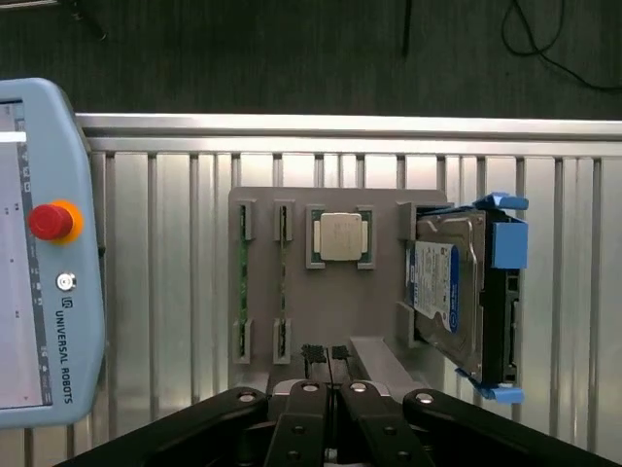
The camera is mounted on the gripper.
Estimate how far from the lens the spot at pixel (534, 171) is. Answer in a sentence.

The spot at pixel (534, 171) lies at roughly 37.9 centimeters from the camera.

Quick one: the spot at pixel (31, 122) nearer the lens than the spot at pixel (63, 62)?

yes

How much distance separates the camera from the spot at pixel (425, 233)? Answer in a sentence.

In this image, the depth of the spot at pixel (425, 233) is roughly 31.0 centimeters.

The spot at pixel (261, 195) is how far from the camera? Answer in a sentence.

Relative to the camera, the spot at pixel (261, 195) sits at a depth of 36.2 centimeters.

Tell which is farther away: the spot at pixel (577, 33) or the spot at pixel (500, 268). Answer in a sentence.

Seen from the camera, of the spot at pixel (577, 33) and the spot at pixel (500, 268) the further one is the spot at pixel (577, 33).

